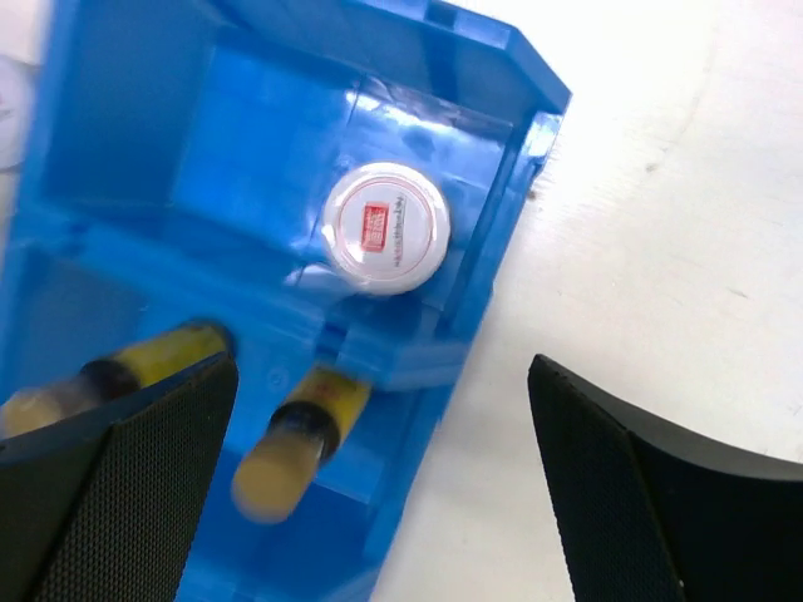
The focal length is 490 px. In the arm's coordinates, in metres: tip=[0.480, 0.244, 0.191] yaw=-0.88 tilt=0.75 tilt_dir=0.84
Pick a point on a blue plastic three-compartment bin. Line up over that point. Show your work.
Blue plastic three-compartment bin: at (198, 128)
Spot straight below the gripper: (428, 296)
Error right in the image ≈ -0.153 m
Error up in the image ≈ 0.107 m
Image right, in the arm's axes = (cos(yaw), sin(yaw)) = (cos(-0.88), sin(-0.88)) = (0.637, -0.771)
Image up, in the arm's axes = (-sin(yaw), cos(yaw)) = (0.771, 0.637)
Move = error right × image right + error up × image up = -0.153 × (0.637, -0.771) + 0.107 × (0.771, 0.637) = (-0.015, 0.186) m
Goal = tip + move = (0.480, 0.244) + (-0.015, 0.186) = (0.465, 0.430) m
Distance to move = √((-0.015)² + 0.186²) = 0.187 m
Lined up already (within 0.02 m)? 0.187 ≥ 0.02, so no
